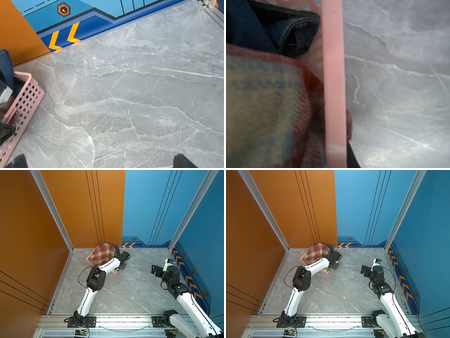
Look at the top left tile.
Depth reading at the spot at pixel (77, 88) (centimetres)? 42.4
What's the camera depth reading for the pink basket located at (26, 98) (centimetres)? 39.4
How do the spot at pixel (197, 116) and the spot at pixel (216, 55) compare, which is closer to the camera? spot at pixel (197, 116)
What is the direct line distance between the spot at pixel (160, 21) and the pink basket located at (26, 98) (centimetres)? 45.3
